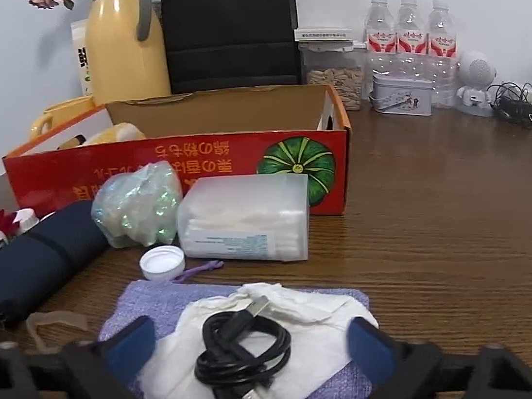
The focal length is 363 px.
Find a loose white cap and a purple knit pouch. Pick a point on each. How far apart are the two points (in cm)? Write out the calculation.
Loose white cap: pixel (162, 264), depth: about 23.0 cm
Purple knit pouch: pixel (155, 299), depth: about 20.4 cm
Gap across the image: about 1.9 cm
Depth gap = 23.0 - 20.4 = 2.6 cm
Straight-line distance = sqrt(gap across the image^2 + depth gap^2) = sqrt(1.9^2 + 2.6^2) = 3.2 cm
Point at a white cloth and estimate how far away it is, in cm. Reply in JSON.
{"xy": [302, 309], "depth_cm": 17.1}
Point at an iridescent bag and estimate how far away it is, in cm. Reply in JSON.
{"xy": [139, 209], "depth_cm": 22.8}
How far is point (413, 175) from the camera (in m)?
0.346
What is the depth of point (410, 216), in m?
0.276
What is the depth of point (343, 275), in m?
0.221
